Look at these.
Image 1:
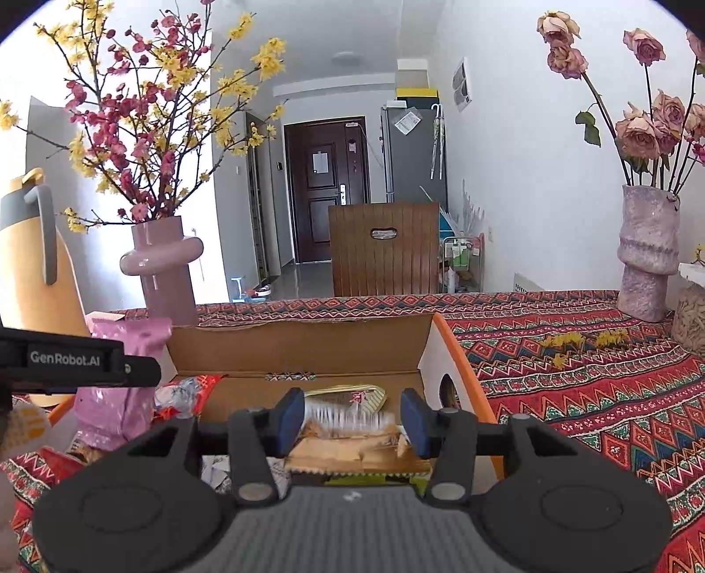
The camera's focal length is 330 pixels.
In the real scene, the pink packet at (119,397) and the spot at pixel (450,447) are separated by 18.1 cm, point to point.
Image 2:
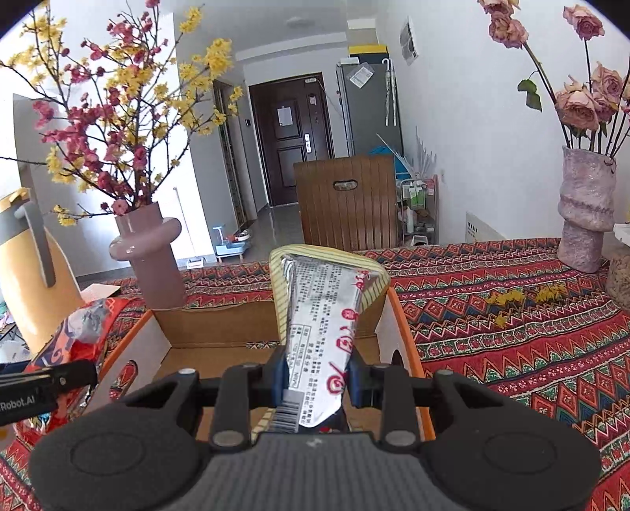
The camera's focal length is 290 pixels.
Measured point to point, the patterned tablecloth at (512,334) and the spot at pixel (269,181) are 472.6 cm apart.
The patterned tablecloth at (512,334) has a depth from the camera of 31.1 cm.
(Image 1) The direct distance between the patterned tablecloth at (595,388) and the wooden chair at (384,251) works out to 90.9 cm.
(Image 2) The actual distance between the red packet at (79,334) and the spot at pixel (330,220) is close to 103.3 cm.
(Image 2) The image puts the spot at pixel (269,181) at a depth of 458.2 cm.
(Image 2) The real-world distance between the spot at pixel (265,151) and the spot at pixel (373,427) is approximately 478.6 cm.
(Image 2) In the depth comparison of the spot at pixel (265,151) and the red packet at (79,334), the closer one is the red packet at (79,334).
